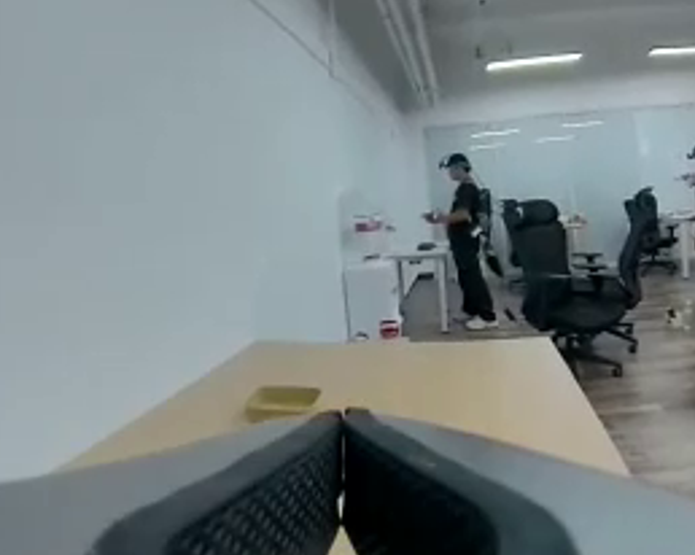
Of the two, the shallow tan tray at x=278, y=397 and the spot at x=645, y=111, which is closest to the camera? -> shallow tan tray at x=278, y=397
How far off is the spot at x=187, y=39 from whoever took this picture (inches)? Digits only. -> 40.4
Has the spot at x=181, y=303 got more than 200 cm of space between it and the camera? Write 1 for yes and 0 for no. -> 0
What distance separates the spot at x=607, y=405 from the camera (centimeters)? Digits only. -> 194.2
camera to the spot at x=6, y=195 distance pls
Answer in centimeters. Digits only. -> 57.7
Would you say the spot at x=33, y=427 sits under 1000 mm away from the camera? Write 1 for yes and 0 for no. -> 1
